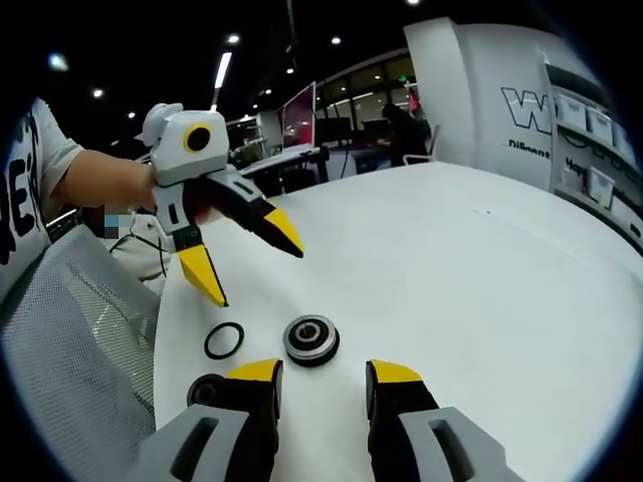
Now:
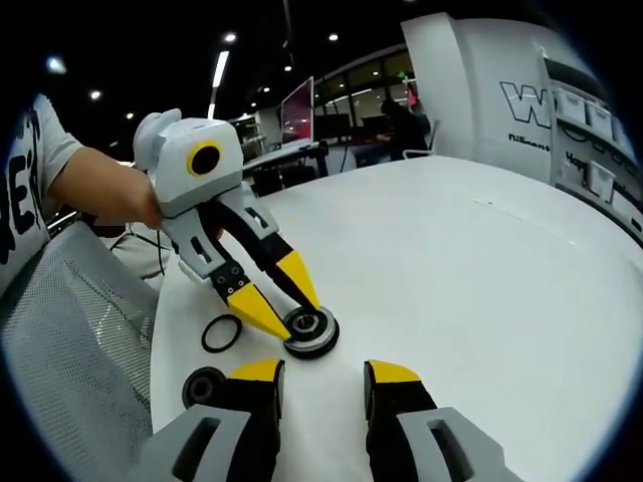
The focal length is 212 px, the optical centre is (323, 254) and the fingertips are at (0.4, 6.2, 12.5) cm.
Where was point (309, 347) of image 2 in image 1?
[310, 355]
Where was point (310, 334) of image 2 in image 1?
[312, 344]
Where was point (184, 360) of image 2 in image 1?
[187, 366]
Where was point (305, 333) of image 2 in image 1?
[307, 343]
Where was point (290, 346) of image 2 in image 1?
[292, 354]
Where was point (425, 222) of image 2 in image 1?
[424, 231]
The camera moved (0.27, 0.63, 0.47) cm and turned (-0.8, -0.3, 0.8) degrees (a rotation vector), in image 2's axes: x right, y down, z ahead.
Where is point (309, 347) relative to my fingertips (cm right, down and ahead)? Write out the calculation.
In image 1: (310, 355)
Lens distortion: small
Without the rotation = (310, 355) rotated by (0.8, 0.3, -0.8) degrees = (313, 352)
Disparity in y = 352 − 347 = 5 px, too small to triangulate
Depth by eye ≈ 13.7 cm
Right of the camera ≈ -1.0 cm
Down from the camera ≈ 6.4 cm
Offset = (right, down, depth) − fingertips = (-1.0, 6.4, 13.7) − (0.4, 6.2, 12.5) = (-1.4, 0.2, 1.2) cm
Between the fingers? maybe
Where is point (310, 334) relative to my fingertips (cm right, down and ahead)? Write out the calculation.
In image 1: (312, 344)
Lens distortion: small
Without the rotation = (312, 344) rotated by (0.8, 0.3, -0.8) degrees = (314, 341)
Disparity in y = 341 − 334 = 7 px, too small to triangulate
Depth by eye ≈ 14.2 cm
Right of the camera ≈ -0.9 cm
Down from the camera ≈ 5.7 cm
Offset = (right, down, depth) − fingertips = (-0.9, 5.7, 14.2) − (0.4, 6.2, 12.5) = (-1.3, -0.5, 1.7) cm
Between the fingers? no
